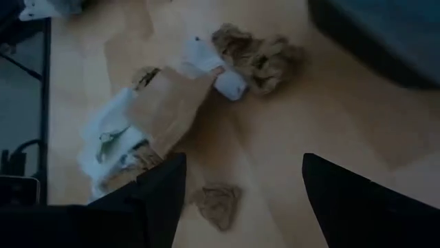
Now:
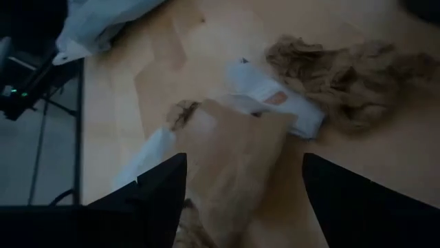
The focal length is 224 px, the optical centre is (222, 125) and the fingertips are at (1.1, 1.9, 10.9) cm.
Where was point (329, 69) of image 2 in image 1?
[255, 52]
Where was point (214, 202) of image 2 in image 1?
[162, 139]
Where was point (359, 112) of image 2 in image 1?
[266, 82]
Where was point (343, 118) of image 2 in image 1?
[255, 86]
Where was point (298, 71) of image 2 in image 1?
[233, 51]
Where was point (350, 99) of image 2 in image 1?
[260, 73]
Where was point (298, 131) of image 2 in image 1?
[228, 93]
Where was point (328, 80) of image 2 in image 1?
[250, 59]
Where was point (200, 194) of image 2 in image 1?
[152, 134]
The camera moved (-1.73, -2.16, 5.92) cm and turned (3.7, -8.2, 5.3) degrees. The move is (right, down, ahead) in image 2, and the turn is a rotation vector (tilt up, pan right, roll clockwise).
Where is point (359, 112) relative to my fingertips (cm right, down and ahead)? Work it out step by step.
Match in image 1: (266, 82)
Lens distortion: small
With the camera's turn undone = (266, 82) rotated by (-3.7, 8.2, -5.3) degrees = (296, 90)
Parallax in x = 296 − 359 = -63 px
Pixels from centre = 296 − 222 = 74 px
Depth = (focal length × move right − pixels from centre × move ahead) ÷ parallax = (224 × (-1.73) − 74 × 5.92) ÷ (-63) = (-387.52 − 438.08) ÷ (-63) = -825.6 ÷ (-63) = 13.1 cm
Right of the camera = (x − centre x) × depth ÷ focal length = (359 − 222) × 13.1 ÷ 224 = 8.0 cm
Down from the camera = (y − centre y) × depth ÷ focal length = (112 − 125) × 13.1 ÷ 224 = -0.8 cm
Offset = (right, down, depth) − fingertips = (8.0, -0.8, 13.1) − (1.1, 1.9, 10.9) = (6.9, -2.7, 2.2) cm
If I closed now, would that point be between the fingertips? no
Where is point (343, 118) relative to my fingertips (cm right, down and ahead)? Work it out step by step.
Match in image 1: (255, 86)
Lens distortion: small
With the camera's turn undone = (255, 86) rotated by (-3.7, 8.2, -5.3) degrees = (285, 95)
Parallax in x = 285 − 343 = -58 px
Pixels from centre = 285 − 222 = 63 px
Depth = (focal length × move right − pixels from centre × move ahead) ÷ parallax = (224 × (-1.73) − 63 × 5.92) ÷ (-58) = (-387.52 − 372.96) ÷ (-58) = -760.48 ÷ (-58) = 13.1 cm
Right of the camera = (x − centre x) × depth ÷ focal length = (343 − 222) × 13.1 ÷ 224 = 7.1 cm
Down from the camera = (y − centre y) × depth ÷ focal length = (118 − 125) × 13.1 ÷ 224 = -0.4 cm
Offset = (right, down, depth) − fingertips = (7.1, -0.4, 13.1) − (1.1, 1.9, 10.9) = (6.0, -2.3, 2.2) cm
If I closed now, would that point be between the fingertips? no
